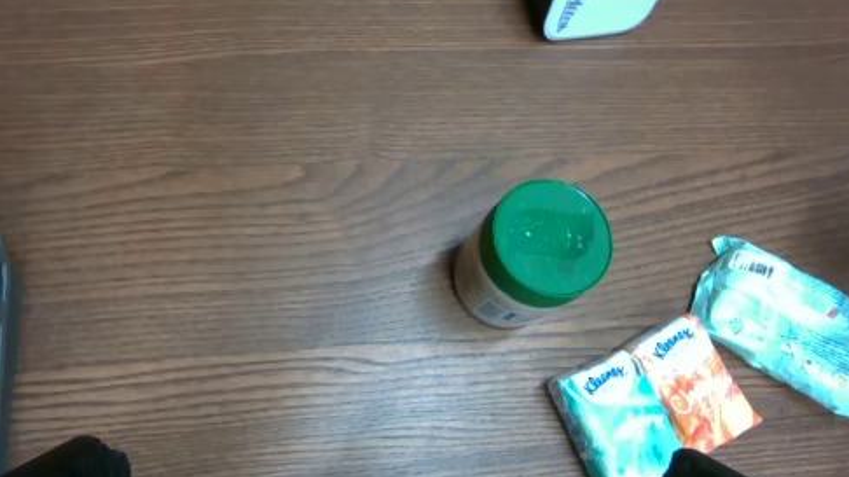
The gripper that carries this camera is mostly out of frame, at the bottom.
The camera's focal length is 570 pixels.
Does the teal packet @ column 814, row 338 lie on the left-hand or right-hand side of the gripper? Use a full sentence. Horizontally, the teal packet @ column 814, row 338 is offset from the gripper to the right.
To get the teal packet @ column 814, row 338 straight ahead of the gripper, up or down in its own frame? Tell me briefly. The gripper should go down.
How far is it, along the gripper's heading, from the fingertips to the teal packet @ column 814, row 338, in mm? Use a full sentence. In the gripper's forward direction, the gap from the tips to the teal packet @ column 814, row 338 measures 233 mm.
